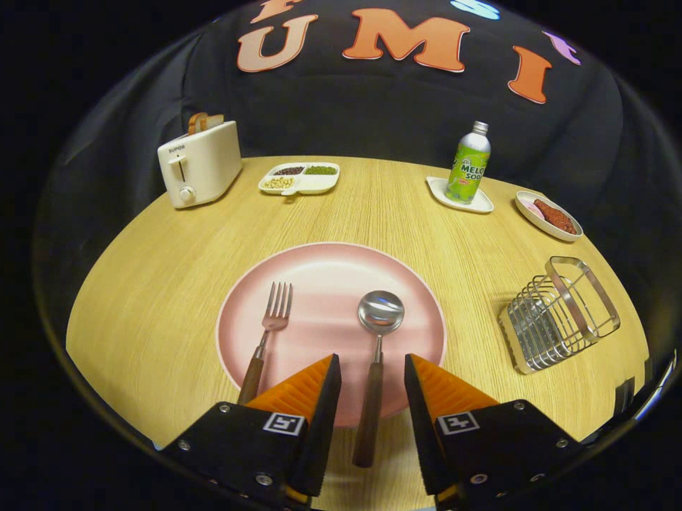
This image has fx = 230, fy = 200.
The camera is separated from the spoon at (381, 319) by 19.4cm.
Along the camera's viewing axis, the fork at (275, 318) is 20.4cm out.
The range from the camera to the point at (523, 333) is 16.3cm.
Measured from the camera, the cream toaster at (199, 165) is 32.7cm away.
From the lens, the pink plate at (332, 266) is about 25.8cm away.
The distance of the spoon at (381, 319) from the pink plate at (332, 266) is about 9.3cm.
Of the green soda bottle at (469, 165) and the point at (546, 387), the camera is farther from the green soda bottle at (469, 165).
